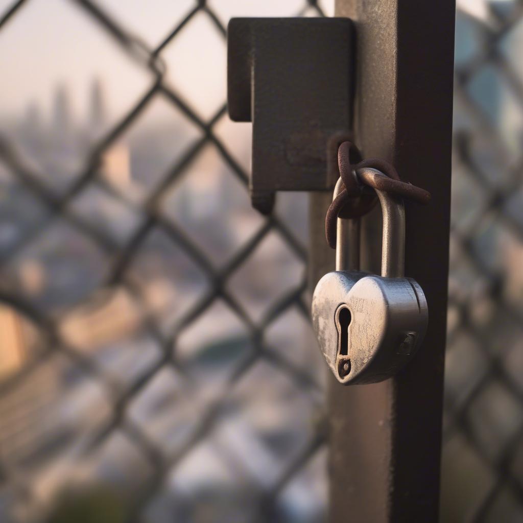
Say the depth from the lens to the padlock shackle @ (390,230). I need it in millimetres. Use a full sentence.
Looking through the camera, the padlock shackle @ (390,230) is about 274 millimeters away.

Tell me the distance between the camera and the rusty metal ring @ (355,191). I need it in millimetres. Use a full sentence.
The distance from the camera to the rusty metal ring @ (355,191) is 273 millimeters.

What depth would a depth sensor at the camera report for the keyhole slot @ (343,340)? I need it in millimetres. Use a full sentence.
From where the picture was taken, the keyhole slot @ (343,340) is about 278 millimeters away.

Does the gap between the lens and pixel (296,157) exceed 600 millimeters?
No.

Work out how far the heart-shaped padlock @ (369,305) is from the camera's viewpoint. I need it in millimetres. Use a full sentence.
Measured from the camera, the heart-shaped padlock @ (369,305) is 263 millimeters away.

